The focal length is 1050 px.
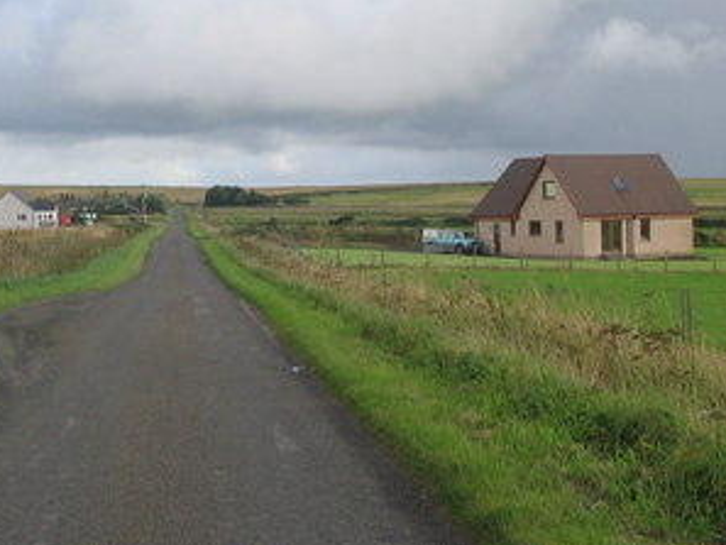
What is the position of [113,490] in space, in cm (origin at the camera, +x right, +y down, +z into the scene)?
(-195, 169, 819)

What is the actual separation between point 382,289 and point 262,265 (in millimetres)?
19180

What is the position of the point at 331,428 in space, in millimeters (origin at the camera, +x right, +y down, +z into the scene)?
(-342, 1580, 10849)

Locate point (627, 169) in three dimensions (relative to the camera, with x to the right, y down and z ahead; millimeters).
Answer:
(16617, -6605, 68492)

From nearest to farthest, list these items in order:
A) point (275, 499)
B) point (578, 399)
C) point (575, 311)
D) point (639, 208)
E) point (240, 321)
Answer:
1. point (275, 499)
2. point (578, 399)
3. point (575, 311)
4. point (240, 321)
5. point (639, 208)

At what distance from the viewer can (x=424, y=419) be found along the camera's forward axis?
34.4ft

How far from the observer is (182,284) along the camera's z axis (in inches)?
1397

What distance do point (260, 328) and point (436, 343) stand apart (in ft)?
23.8

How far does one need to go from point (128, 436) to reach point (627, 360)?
5506mm

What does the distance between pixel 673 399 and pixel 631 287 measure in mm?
26811

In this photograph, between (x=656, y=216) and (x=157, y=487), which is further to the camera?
(x=656, y=216)

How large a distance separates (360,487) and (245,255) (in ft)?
148

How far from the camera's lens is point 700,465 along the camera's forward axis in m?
7.83

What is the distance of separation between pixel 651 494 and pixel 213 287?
27.9 meters

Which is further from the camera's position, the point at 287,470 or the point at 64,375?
the point at 64,375

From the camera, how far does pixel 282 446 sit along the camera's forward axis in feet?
32.6

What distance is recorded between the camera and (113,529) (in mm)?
7107

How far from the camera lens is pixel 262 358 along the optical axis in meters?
16.5

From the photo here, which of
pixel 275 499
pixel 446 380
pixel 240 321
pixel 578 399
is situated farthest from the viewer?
pixel 240 321

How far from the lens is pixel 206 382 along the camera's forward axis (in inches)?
546

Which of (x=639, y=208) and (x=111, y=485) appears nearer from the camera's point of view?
(x=111, y=485)

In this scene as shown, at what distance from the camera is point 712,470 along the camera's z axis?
7.67m

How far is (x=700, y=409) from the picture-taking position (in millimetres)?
9467
